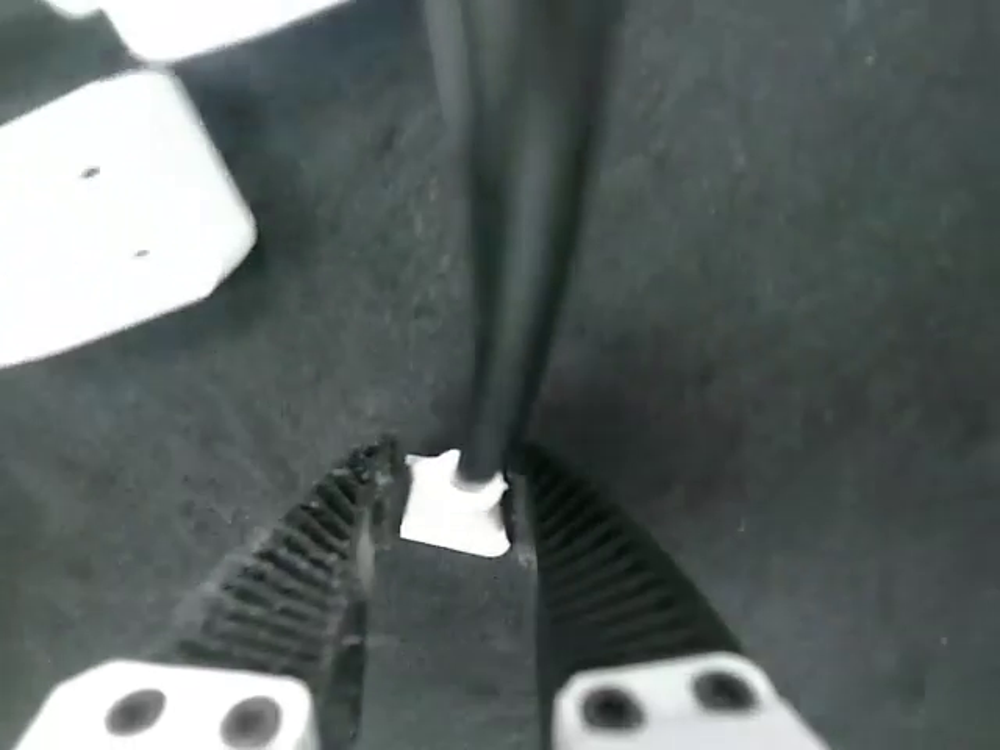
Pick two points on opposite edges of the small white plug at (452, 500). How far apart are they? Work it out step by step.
Real size: about 1.6 cm
Edge pixels: (407, 497), (499, 505)
Size in the image = sqrt((499 - 407)^2 + (505 - 497)^2) = 92 px
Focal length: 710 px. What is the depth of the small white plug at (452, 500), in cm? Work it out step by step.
Depth = focal length * real size / size in the image = 710 * 1.6 / 92 = 12.3 cm
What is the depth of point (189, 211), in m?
0.11
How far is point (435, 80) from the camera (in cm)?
10.7
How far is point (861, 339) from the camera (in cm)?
12.6
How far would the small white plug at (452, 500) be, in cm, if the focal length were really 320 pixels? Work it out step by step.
Depth = focal length * real size / size in the image = 320 * 1.6 / 92 = 5.6 cm
